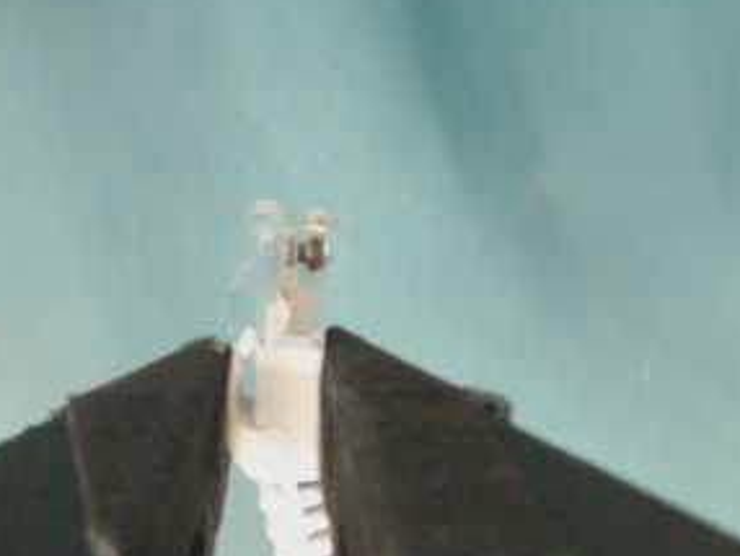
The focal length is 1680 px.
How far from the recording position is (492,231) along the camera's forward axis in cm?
20.4

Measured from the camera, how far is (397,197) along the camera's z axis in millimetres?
204

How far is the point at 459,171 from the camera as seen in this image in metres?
0.20

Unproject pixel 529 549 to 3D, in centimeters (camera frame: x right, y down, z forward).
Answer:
(0.9, 1.5, 9.3)

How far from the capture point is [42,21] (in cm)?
20.0

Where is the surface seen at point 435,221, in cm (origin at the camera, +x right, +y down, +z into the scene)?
(0.8, -0.7, 20.4)

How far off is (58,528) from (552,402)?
0.400 ft

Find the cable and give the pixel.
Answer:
(291, 378)

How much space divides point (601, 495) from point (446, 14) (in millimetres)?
105

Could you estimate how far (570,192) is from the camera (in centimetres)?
20.2

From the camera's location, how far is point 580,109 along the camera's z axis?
0.20 metres

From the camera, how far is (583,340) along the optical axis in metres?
0.21

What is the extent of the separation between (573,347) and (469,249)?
1.8 cm

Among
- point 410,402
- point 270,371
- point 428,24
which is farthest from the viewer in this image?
point 428,24

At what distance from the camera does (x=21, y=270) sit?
0.21 meters

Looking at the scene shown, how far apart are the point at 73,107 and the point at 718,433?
0.09 m

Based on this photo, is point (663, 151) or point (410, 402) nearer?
point (410, 402)

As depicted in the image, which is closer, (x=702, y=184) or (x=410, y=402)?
(x=410, y=402)
